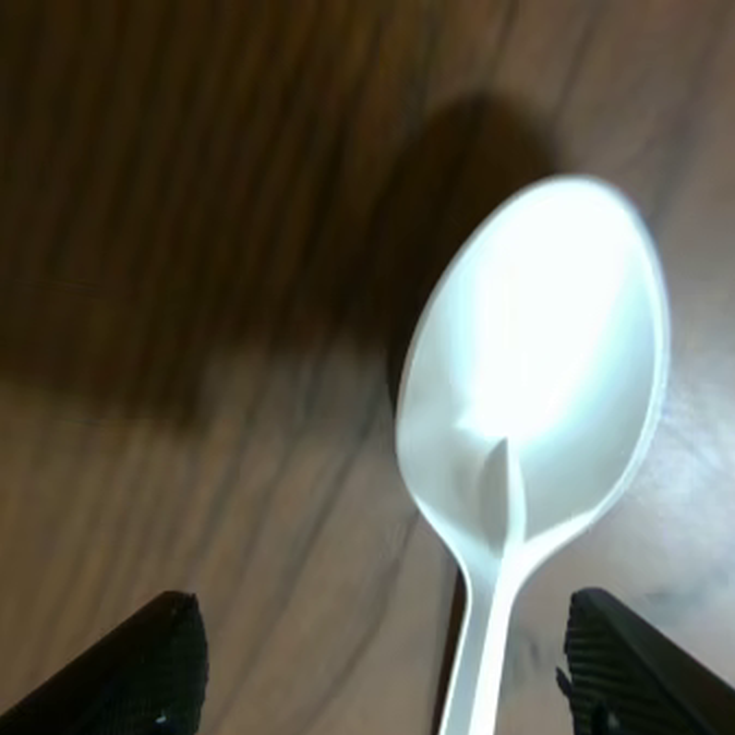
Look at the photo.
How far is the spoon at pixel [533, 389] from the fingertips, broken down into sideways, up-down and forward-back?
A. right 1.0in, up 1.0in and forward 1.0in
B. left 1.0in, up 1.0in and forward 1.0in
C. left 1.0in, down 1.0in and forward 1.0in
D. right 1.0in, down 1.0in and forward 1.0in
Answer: A.
